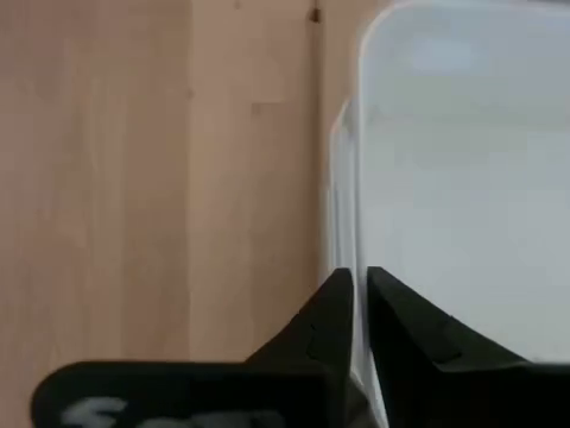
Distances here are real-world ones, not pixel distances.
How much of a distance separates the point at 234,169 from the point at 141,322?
12.7 cm

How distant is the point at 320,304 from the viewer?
7.9 centimetres

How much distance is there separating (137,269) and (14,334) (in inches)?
3.45

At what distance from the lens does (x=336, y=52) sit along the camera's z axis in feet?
0.881

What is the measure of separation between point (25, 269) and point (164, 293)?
0.094 meters

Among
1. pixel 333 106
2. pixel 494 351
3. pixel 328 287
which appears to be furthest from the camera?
pixel 333 106

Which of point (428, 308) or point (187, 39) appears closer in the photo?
point (428, 308)

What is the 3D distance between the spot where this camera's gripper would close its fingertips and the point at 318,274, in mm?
182

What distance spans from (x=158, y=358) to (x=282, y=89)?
0.714 ft

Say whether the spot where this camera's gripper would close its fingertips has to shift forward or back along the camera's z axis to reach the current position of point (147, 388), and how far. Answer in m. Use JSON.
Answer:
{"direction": "back", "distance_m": 0.071}

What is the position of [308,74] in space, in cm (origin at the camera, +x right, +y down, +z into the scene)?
(1.9, -11.1, 30.6)

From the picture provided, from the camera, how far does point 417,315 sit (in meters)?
0.072

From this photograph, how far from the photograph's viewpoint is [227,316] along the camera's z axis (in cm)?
28.1

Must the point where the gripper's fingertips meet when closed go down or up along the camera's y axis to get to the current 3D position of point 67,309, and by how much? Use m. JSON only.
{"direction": "down", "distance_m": 0.046}

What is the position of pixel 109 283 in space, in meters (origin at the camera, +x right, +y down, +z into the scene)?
(-0.122, 0.049, 0.279)

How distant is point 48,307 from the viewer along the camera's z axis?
27.5 cm

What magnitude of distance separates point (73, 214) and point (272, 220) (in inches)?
5.51

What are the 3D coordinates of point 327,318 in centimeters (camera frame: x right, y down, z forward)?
(0.8, 2.0, 7.2)

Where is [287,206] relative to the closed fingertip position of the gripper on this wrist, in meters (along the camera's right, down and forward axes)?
(-0.017, -0.025, 0.185)

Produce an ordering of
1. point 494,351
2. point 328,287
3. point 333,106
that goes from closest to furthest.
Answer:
point 494,351
point 328,287
point 333,106

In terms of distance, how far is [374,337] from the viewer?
0.092 metres

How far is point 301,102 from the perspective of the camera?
303mm

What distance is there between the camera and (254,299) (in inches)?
11.16

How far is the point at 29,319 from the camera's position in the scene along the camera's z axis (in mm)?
274

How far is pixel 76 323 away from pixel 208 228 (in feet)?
0.357

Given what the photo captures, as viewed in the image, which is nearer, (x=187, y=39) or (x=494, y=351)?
(x=494, y=351)
